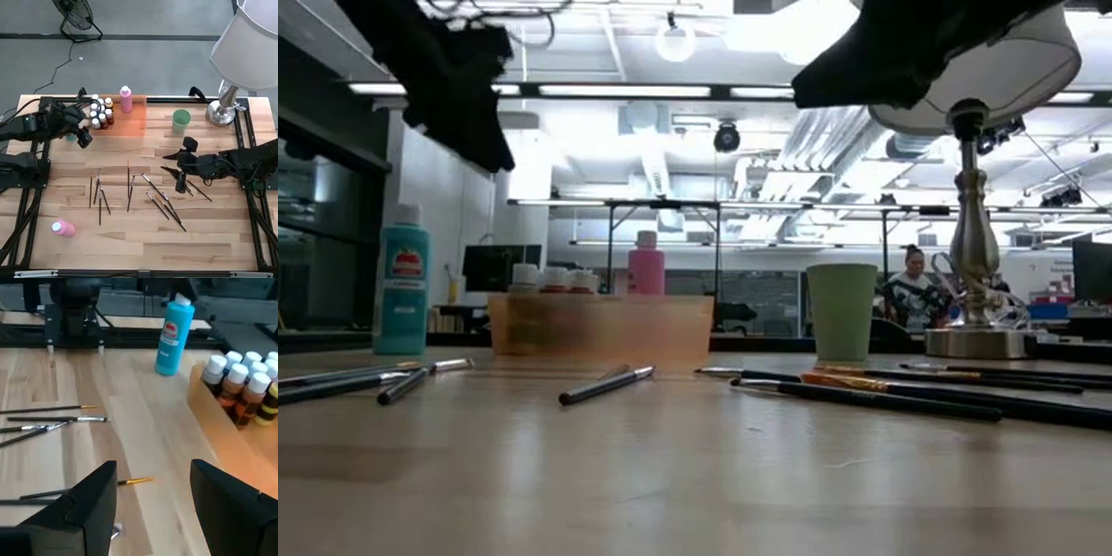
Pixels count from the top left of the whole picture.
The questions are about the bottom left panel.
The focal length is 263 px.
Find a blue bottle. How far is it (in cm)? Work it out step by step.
Position in the image: (175, 336)
Edge pixels: (161, 331), (187, 338)
Apparent span = √((187 - 161)² + (338 - 331)²) = 27 px
Real span ≈ 5.1 cm
Depth = focal length × real span / apparent span = 263 × 5.1 / 27 = 49.7 cm
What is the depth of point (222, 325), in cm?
309.5
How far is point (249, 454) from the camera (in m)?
0.328
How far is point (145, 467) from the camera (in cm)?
36.6
